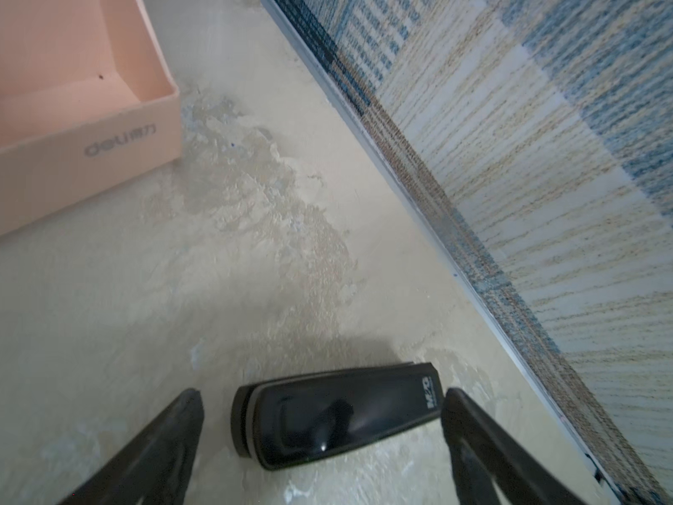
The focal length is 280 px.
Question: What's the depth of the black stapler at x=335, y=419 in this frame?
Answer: ~0.119 m

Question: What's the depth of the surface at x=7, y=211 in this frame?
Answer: ~0.114 m

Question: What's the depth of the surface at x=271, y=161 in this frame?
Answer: ~0.199 m

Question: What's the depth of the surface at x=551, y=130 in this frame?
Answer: ~0.198 m

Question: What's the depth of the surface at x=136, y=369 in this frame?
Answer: ~0.125 m

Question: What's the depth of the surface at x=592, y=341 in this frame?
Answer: ~0.228 m

